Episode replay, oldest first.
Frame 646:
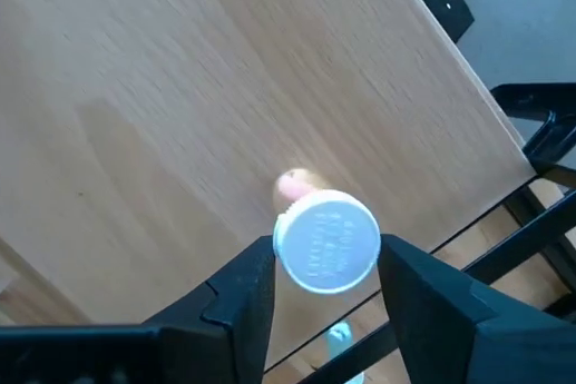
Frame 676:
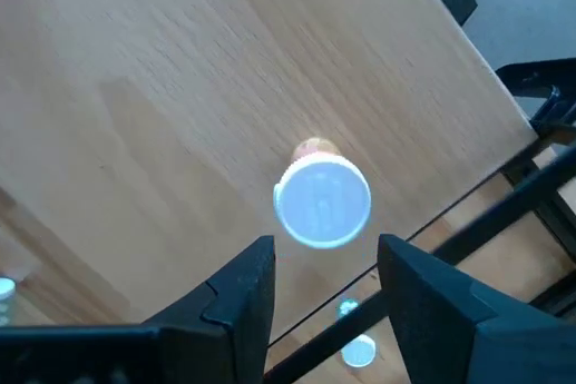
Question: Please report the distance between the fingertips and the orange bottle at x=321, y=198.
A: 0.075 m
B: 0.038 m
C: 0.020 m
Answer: C: 0.020 m

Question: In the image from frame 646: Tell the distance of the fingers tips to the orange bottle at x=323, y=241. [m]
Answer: 0.015 m

